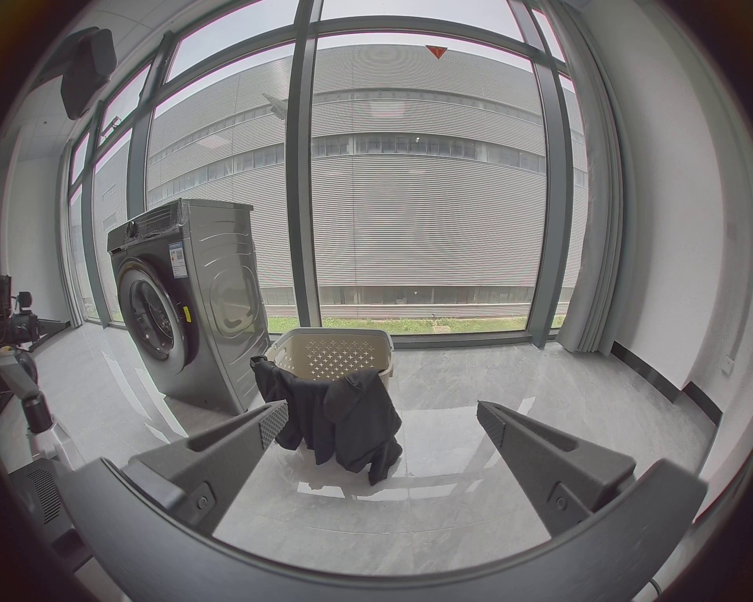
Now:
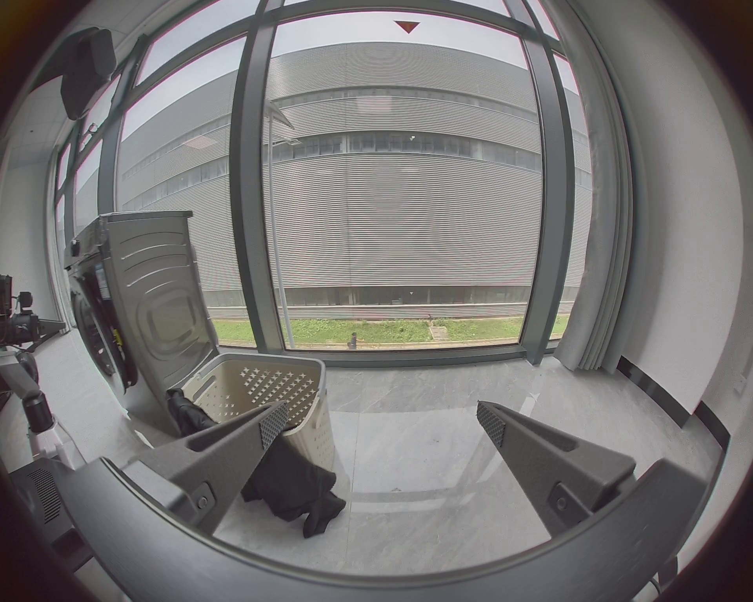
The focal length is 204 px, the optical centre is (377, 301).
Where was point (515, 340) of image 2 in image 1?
[522, 327]
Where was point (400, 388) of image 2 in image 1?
[429, 364]
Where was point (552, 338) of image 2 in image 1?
[553, 326]
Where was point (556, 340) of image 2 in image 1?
[556, 328]
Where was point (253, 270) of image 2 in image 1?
[304, 261]
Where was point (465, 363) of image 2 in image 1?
[481, 345]
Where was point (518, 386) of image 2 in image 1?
[527, 363]
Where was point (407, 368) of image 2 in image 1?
[432, 349]
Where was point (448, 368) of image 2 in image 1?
[466, 350]
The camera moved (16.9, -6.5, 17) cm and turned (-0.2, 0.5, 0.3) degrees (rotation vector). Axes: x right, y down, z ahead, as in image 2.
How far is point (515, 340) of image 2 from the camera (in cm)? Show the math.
In image 1: (522, 327)
Lens distortion: too large to triangulate
Estimated depth ≈ 111.0 cm
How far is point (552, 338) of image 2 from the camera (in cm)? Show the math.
In image 1: (553, 326)
Lens distortion: too large to triangulate
Estimated depth ≈ 105.7 cm
